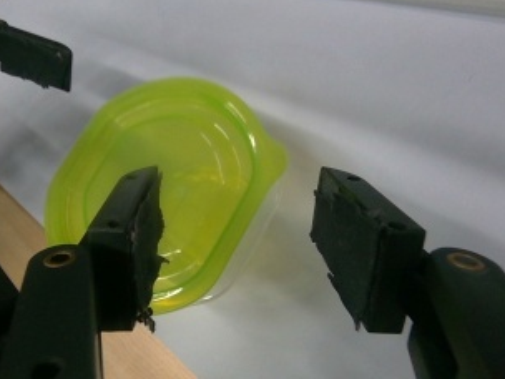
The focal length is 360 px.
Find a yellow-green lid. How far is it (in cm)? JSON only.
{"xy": [171, 180], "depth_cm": 15.1}
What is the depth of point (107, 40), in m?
0.313
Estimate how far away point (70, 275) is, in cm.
6.8
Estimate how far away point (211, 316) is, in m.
0.183
